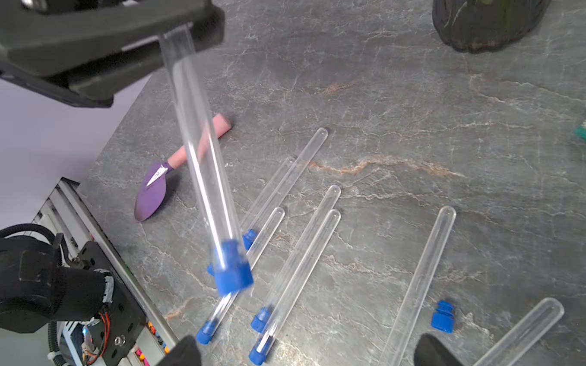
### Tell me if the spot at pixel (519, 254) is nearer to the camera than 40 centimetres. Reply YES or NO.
YES

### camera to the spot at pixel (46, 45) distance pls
The spot at pixel (46, 45) sits about 10.9 centimetres away.

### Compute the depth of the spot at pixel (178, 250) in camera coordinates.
39.4 centimetres, roughly.

